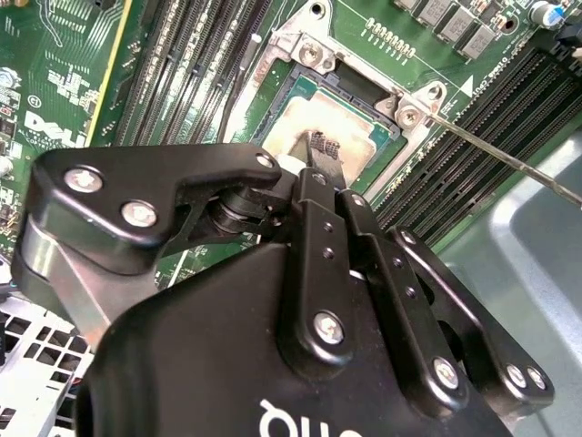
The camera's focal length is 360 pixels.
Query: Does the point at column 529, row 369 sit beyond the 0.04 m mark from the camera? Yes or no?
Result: Yes
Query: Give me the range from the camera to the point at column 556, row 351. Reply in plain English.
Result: From where the picture was taken, the point at column 556, row 351 is about 0.127 m away.
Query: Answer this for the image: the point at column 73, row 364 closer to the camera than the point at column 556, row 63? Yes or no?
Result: No
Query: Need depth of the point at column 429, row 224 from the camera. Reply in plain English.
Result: The photo places the point at column 429, row 224 at a depth of 0.182 m.
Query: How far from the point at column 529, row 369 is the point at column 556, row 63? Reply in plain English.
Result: The distance separating the point at column 556, row 63 and the point at column 529, row 369 is roughly 0.113 m.
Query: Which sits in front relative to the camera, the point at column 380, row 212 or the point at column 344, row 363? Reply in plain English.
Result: Looking at the point at column 380, row 212 and the point at column 344, row 363, the camera sits closer to the point at column 344, row 363.
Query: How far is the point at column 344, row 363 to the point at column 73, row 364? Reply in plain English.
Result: Going straight from the point at column 344, row 363 to the point at column 73, row 364 covers 0.239 m.
